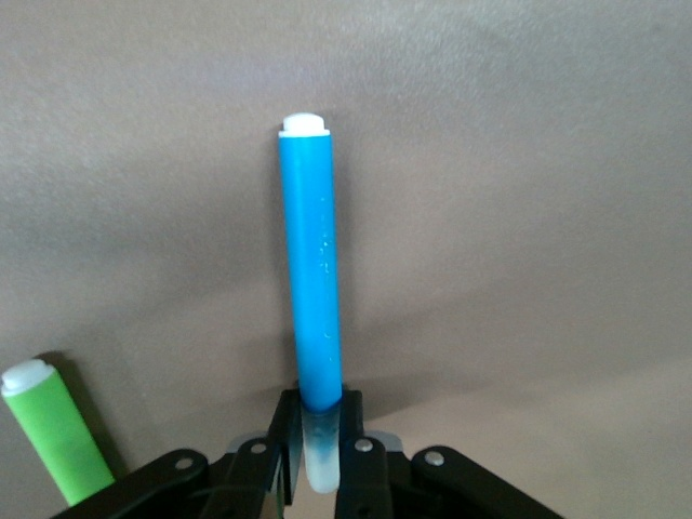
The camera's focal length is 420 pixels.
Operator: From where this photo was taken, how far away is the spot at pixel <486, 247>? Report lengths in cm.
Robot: 15.2
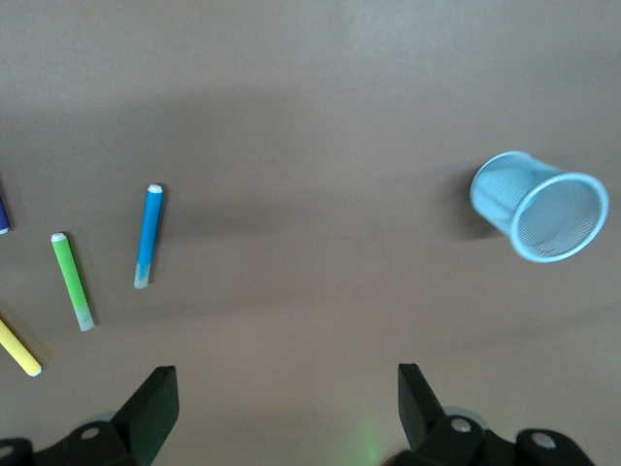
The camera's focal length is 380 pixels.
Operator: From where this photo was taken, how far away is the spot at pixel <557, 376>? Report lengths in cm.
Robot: 56.6
